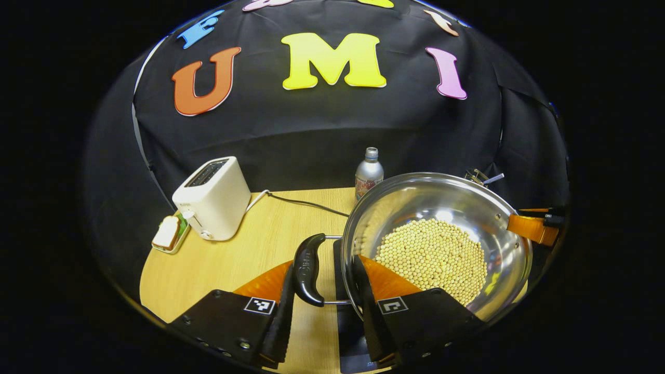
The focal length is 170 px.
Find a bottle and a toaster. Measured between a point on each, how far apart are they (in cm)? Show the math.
Bottle: at (370, 169), depth: about 33.8 cm
Toaster: at (211, 196), depth: about 28.9 cm
Offset in the image plane: about 34.5 cm
Depth offset = 33.8 - 28.9 = 4.9 cm
Total distance = sqrt(offset in the image plane^2 + depth offset^2) = sqrt(34.5^2 + 4.9^2) = 34.8 cm
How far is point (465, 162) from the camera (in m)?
0.560
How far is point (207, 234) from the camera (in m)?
0.307
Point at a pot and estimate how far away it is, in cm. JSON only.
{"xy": [412, 196], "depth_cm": 22.7}
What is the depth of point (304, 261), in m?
0.124
